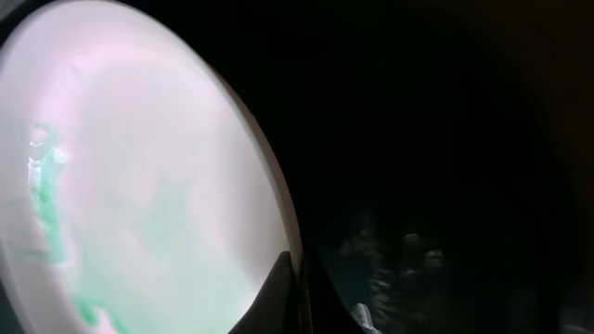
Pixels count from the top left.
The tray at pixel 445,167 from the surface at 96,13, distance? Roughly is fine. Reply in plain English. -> A string stretched from the tray at pixel 445,167 to the surface at 96,13 would measure 6 inches.
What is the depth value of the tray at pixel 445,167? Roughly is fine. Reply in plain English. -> Looking through the camera, the tray at pixel 445,167 is about 5 inches away.
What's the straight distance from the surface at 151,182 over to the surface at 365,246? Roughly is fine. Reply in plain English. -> Measured in 3D, the distance from the surface at 151,182 to the surface at 365,246 is 4 inches.
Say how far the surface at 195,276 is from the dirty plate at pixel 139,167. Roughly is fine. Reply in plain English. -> As the crow flies, the surface at 195,276 to the dirty plate at pixel 139,167 is 2 inches.
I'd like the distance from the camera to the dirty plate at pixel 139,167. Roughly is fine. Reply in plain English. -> From the lens, the dirty plate at pixel 139,167 is about 5 inches away.
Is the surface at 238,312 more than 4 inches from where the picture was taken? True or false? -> true
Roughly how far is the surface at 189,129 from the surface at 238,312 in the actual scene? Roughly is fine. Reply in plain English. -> The vector from the surface at 189,129 to the surface at 238,312 has a length of 3 inches.
